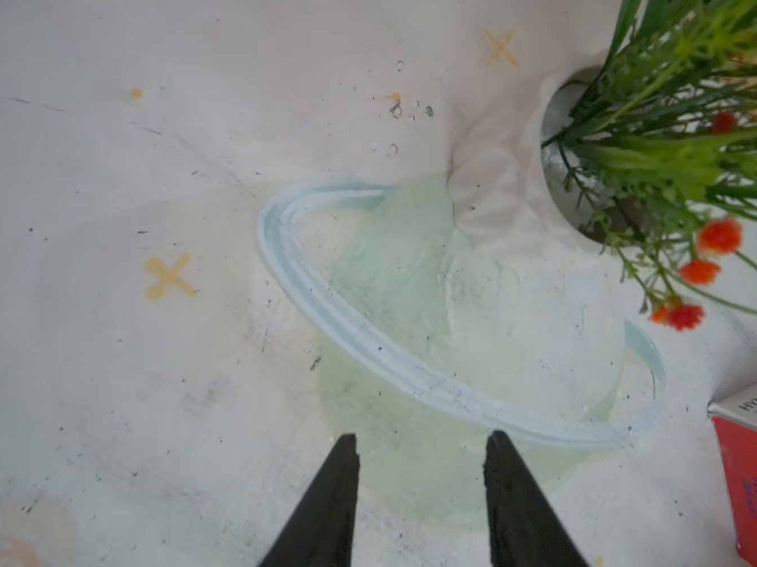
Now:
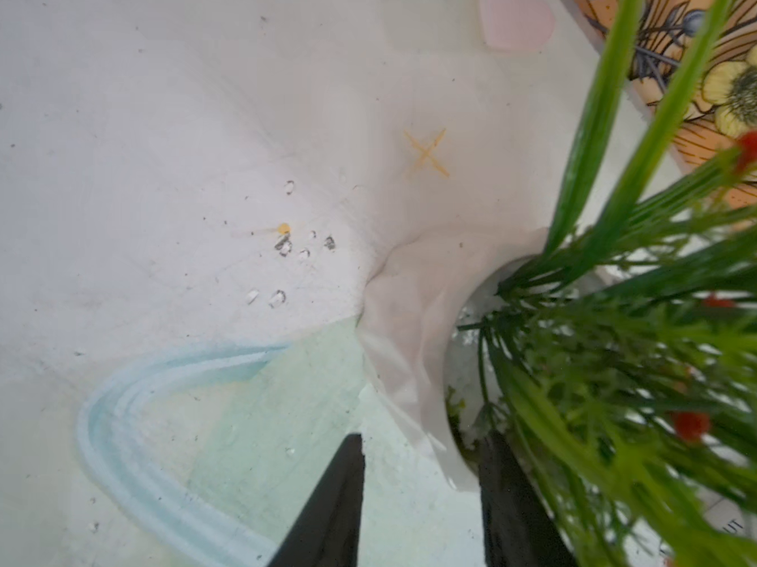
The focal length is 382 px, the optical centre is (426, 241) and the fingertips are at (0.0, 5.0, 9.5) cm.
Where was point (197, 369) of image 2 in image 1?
[337, 196]
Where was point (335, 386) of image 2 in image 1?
[434, 224]
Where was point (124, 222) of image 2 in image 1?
[287, 82]
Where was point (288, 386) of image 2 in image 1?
[400, 218]
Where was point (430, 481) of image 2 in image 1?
[508, 312]
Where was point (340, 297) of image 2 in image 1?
[437, 154]
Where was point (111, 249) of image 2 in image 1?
[279, 100]
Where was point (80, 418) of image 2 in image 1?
[258, 220]
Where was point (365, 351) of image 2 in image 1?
[454, 201]
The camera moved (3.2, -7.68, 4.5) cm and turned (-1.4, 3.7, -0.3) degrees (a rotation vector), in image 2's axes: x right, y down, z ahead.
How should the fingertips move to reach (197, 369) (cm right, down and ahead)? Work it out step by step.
In image 1: (337, 196)
Lens distortion: small
With the camera's turn undone = (337, 196) rotated by (1.4, -3.7, 0.3) degrees = (310, 185)
Disparity in y = 185 - 369 = -184 px
Pixels from centre = 185 - 241 = -56 px
Depth = (focal length × move down - pixels from centre × move ahead) / disparity = (382 × (-7.68) - (-56) × 4.5) / (-184) = (-2933.76 - (-252)) / (-184) = -2681.76 / (-184) = 14.6 cm
Right of the camera ≈ -8.8 cm
Down from the camera ≈ 4.6 cm
Offset = (right, down, depth) - fingertips = (-8.8, 4.6, 14.6) - (0.0, 5.0, 9.5) = (-8.8, -0.4, 5.1) cm
Between the fingers? no
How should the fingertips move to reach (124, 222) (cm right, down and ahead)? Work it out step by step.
In image 1: (287, 82)
Lens distortion: small, but non-square pixels can throw off triangulation
Depth by eye ≈ 14.9 cm
Right of the camera = (x - centre x) × depth / focal length = (124 - 426) × 14.9 / 382 = -11.8 cm
Down from the camera = (y - centre y) × depth / focal length = (222 - 241) × 14.9 / 382 = -0.7 cm
Offset = (right, down, depth) - fingertips = (-11.8, -0.7, 14.9) - (0.0, 5.0, 9.5) = (-11.8, -5.7, 5.4) cm
Between the fingers? no
